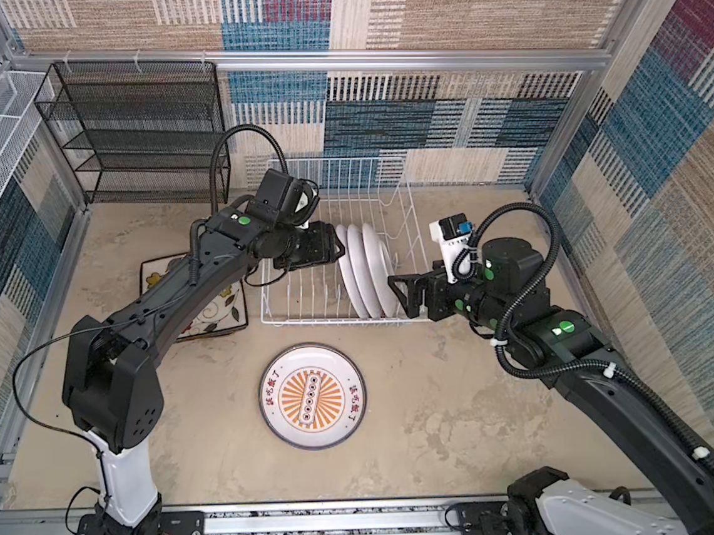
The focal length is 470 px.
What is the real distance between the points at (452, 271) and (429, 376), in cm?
34.4
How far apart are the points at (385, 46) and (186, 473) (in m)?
0.888
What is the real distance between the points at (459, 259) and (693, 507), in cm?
33.8
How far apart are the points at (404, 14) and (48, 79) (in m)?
0.695
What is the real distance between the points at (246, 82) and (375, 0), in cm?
31.1
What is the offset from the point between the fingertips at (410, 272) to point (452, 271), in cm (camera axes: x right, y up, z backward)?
3.0, 1.0, 11.2
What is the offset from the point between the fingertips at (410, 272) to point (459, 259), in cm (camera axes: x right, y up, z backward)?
3.7, 2.7, 11.7
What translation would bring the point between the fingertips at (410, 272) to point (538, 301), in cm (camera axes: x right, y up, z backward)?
10.2, -2.0, 20.1
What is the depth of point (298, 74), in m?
1.011
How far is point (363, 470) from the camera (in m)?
0.814
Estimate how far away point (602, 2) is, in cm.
89.7
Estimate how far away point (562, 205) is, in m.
1.157
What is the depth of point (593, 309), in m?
1.047
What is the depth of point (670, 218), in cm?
82.5
